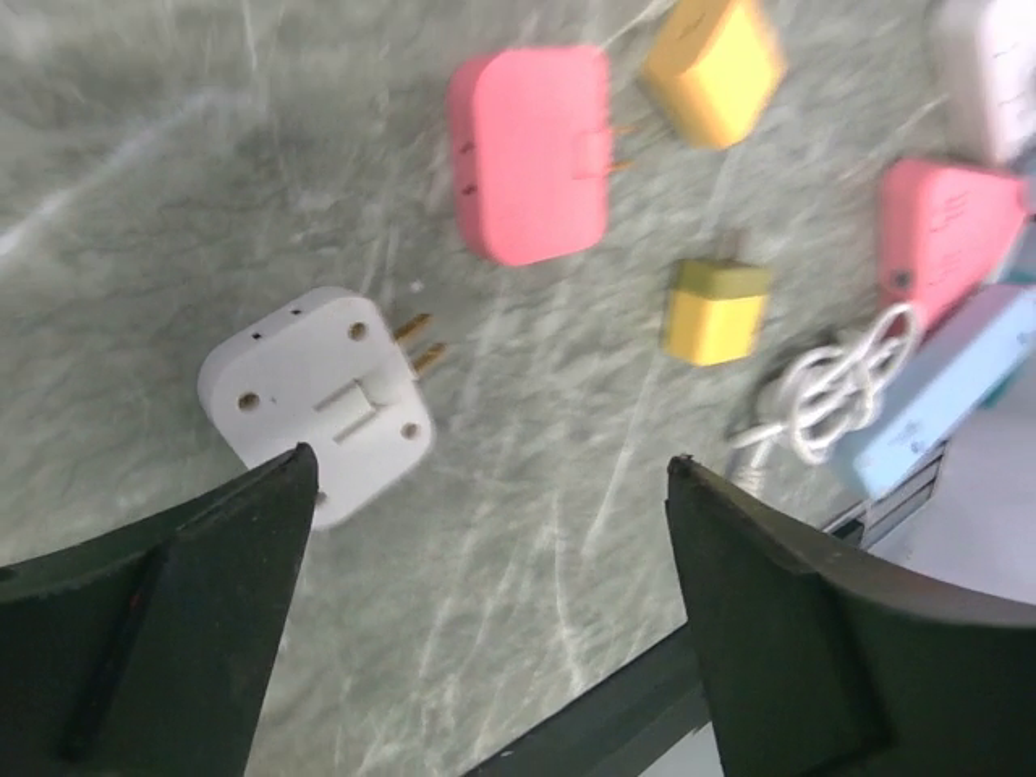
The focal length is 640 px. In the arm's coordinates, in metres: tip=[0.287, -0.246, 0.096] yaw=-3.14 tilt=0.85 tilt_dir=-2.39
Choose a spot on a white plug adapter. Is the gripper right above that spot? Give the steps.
White plug adapter: pixel (319, 395)
Where the gripper would land: (368, 396)
Offset right in the picture ≈ -0.015 m
Offset up in the picture ≈ 0.004 m
Picture right, in the arm's axes = (cos(yaw), sin(yaw)) = (cos(-3.14), sin(-3.14)) = (-1.000, -0.002)
Picture up, in the arm's axes = (-sin(yaw), cos(yaw)) = (0.002, -1.000)
Move = offset right · picture right + offset up · picture up = -0.015 · (-1.000, -0.002) + 0.004 · (0.002, -1.000) = (0.015, -0.004) m
Goal = tip + move = (0.287, -0.246) + (0.015, -0.004) = (0.302, -0.250) m
Length of the move = √(0.015² + (-0.004)²) = 0.016 m
Lined up (within 0.02 m)? 0.016 < 0.02, so yes
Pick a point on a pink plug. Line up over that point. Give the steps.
Pink plug: pixel (530, 151)
Where the gripper would land: (368, 396)
Offset right in the picture ≈ 0.056 m
Offset up in the picture ≈ 0.071 m
Picture right, in the arm's axes = (cos(yaw), sin(yaw)) = (cos(-3.14), sin(-3.14)) = (-1.000, -0.002)
Picture up, in the arm's axes = (-sin(yaw), cos(yaw)) = (0.002, -1.000)
Move = offset right · picture right + offset up · picture up = 0.056 · (-1.000, -0.002) + 0.071 · (0.002, -1.000) = (-0.056, -0.071) m
Goal = tip + move = (0.287, -0.246) + (-0.056, -0.071) = (0.231, -0.317) m
Length of the move = √((-0.056)² + (-0.071)²) = 0.090 m
Lined up already (within 0.02 m)? 0.090 ≥ 0.02, so no
